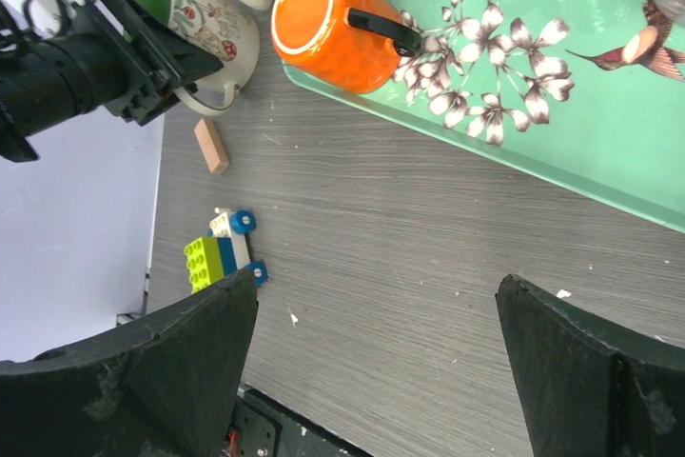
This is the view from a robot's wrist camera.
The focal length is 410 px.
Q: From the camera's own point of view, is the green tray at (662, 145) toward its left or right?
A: right
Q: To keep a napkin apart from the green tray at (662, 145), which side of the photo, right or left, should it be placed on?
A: left
